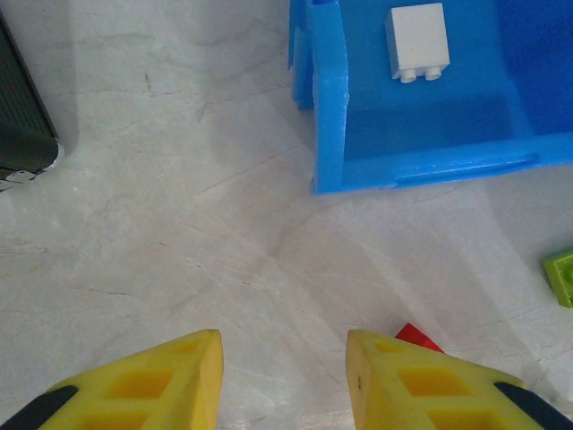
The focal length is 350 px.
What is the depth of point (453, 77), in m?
0.228
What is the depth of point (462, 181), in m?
0.229
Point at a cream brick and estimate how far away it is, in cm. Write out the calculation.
Location: (417, 40)
Edges: (387, 46), (447, 39)
Size in pixels = √((447 - 387)² + (46 - 39)²) = 60 px
True size ≈ 3.5 cm
Depth = focal length · true size / size in pixels = 350 · 3.5 / 60 = 20.4 cm
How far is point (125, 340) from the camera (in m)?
0.227
